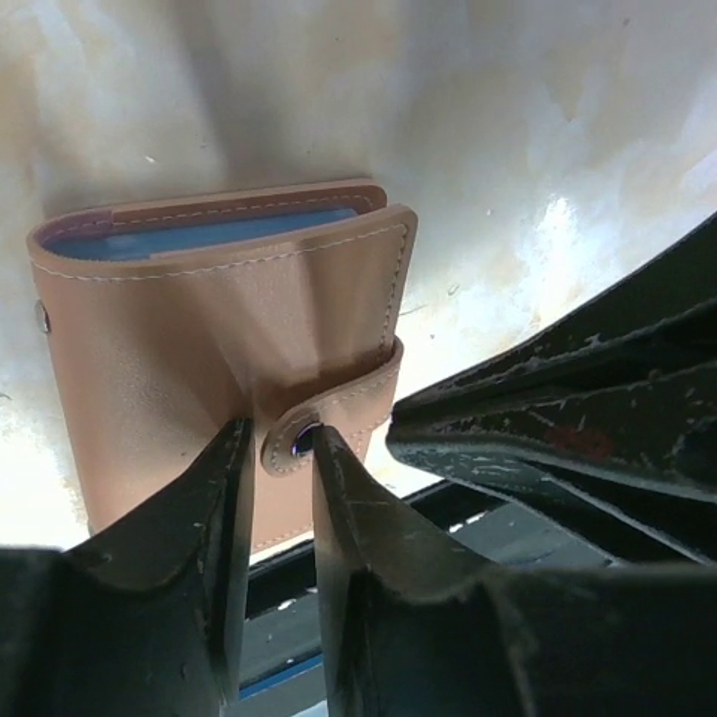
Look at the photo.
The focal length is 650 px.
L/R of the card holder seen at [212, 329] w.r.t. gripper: Left
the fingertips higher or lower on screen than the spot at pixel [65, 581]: Higher
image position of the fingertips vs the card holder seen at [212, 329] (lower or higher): Lower
